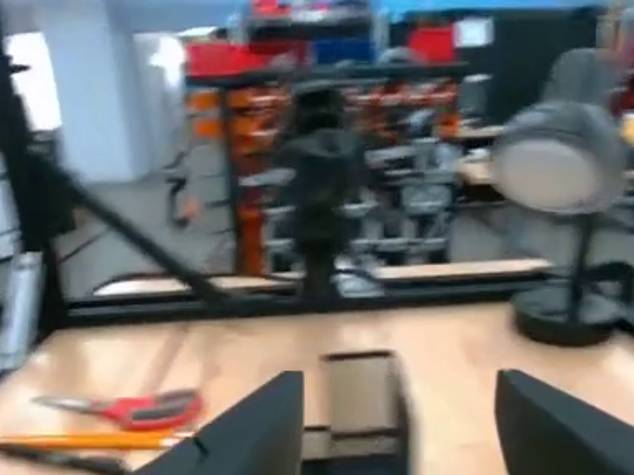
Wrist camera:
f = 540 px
The horizontal and vertical correction to target the red-handled scissors seen at (158, 412) is 18cm to the left and 21cm down.
To be level with the red-handled scissors seen at (158, 412), the gripper must still advance 32cm.
